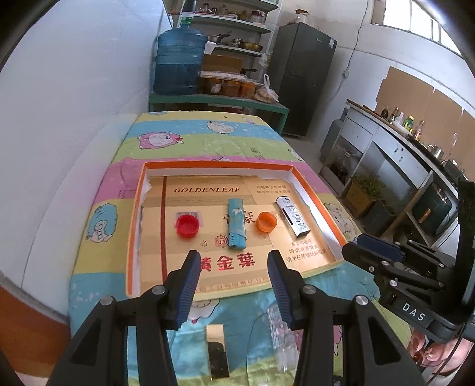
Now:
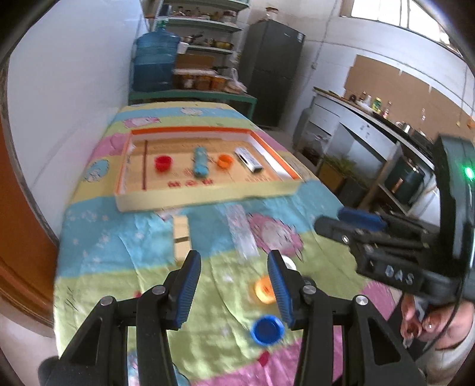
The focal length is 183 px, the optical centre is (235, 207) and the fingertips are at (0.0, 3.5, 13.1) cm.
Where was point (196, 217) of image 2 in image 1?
[231, 316]
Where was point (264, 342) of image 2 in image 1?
out of view
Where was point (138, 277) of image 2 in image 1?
out of view
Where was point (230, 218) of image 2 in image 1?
[273, 324]
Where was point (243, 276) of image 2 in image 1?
[279, 381]
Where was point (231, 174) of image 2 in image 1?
[273, 240]
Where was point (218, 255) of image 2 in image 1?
[256, 362]
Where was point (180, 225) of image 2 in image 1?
[214, 334]
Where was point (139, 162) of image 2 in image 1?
[156, 219]
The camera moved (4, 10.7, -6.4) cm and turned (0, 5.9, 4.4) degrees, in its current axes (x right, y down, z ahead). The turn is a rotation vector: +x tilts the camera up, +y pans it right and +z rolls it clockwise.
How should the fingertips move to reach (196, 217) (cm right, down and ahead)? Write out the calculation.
In image 1: (231, 316)
Lens distortion: too large to triangulate
Depth ≈ 23.7 cm
Right of the camera = (x − centre x) × depth ÷ focal length = (196 − 235) × 23.7 ÷ 183 = -5.1 cm
Down from the camera = (y − centre y) × depth ÷ focal length = (217 − 207) × 23.7 ÷ 183 = 1.3 cm
From the fingertips = (right, down, depth) − fingertips = (-5.1, 1.3, 23.7) − (0.0, 3.5, 13.1) = (-5.1, -2.2, 10.6) cm
If I closed now, would that point be between the fingertips? no
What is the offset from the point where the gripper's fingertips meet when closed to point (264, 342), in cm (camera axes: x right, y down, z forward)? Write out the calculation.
In image 1: out of view, so can't triangulate
Depth ≈ 13.4 cm
Right of the camera ≈ 2.7 cm
Down from the camera ≈ 12.5 cm
From the fingertips = (right, down, depth) − fingertips = (2.7, 12.5, 13.4) − (0.0, 3.5, 13.1) = (2.7, 9.0, 0.3) cm
If I closed now, would that point be between the fingertips? no
